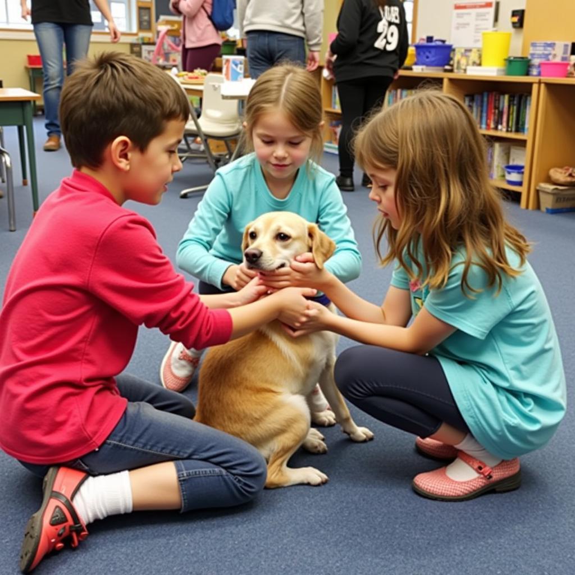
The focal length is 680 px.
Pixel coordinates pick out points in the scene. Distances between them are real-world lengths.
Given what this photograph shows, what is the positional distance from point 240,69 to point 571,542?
14.5 ft

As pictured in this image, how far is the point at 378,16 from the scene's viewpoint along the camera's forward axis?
4.69m

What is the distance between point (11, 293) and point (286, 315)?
0.61m

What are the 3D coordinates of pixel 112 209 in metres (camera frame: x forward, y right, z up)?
(1.36, -0.35, 0.16)

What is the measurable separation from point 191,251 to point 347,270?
0.47m

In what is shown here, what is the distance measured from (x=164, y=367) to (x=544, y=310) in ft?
3.93

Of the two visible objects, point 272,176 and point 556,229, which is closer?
point 272,176

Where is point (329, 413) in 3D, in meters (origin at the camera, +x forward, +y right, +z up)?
(2.00, 0.12, -0.37)

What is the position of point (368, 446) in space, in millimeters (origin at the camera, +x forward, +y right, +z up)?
(1856, 222, -435)

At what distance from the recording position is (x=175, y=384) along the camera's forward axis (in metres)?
2.16

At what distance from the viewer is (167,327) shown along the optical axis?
142cm

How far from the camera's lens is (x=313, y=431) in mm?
1857

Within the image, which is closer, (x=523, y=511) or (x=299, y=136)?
(x=523, y=511)

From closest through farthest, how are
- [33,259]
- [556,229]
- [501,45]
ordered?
[33,259], [556,229], [501,45]

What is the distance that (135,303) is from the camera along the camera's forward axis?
4.48ft

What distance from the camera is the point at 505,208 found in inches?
64.7

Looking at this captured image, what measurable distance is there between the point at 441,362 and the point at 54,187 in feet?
13.6

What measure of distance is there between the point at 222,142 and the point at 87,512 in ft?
17.7

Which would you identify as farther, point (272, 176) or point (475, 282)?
point (272, 176)

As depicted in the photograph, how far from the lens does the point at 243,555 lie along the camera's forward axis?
4.58 feet

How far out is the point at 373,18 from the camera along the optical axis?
469 cm

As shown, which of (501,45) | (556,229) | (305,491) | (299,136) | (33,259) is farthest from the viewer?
(501,45)

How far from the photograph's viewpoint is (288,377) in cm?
167
